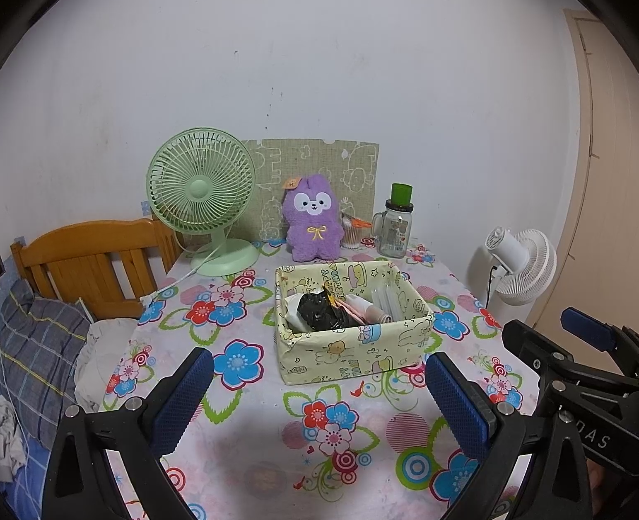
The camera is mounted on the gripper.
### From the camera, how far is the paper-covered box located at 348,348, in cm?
Maybe 27.6 centimetres.

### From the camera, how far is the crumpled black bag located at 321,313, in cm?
Maybe 30.2 centimetres.

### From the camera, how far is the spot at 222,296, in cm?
Maybe 48.1 centimetres.

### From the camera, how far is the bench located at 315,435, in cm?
Maybe 24.4 centimetres.

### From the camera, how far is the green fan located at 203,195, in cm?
Maybe 41.8 centimetres.

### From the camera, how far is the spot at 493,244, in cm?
Maybe 69.1 centimetres.

